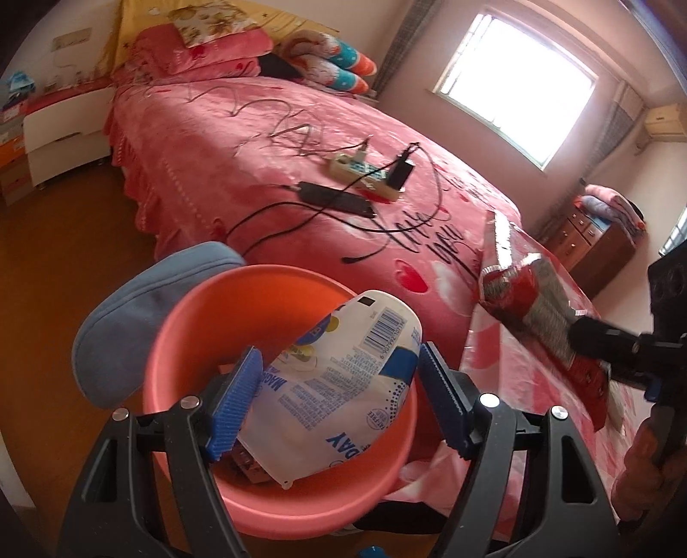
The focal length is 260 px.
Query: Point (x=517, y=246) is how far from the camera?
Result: It's about 39.9 centimetres away.
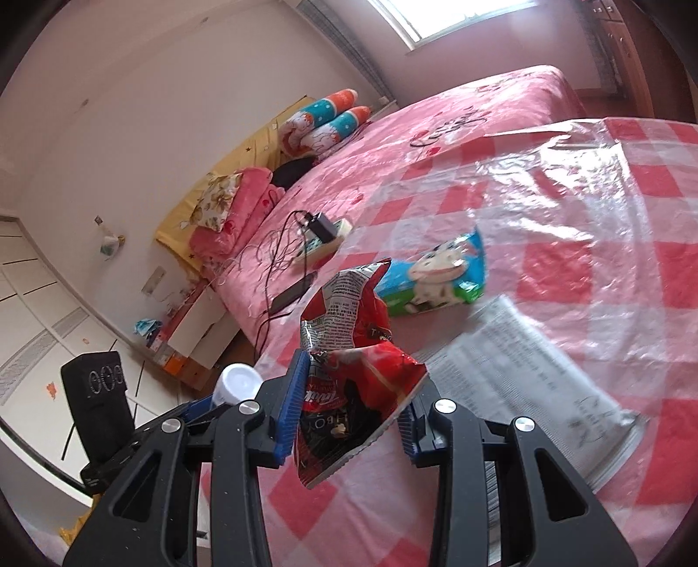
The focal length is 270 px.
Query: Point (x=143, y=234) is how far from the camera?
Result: It's about 162.0 centimetres away.
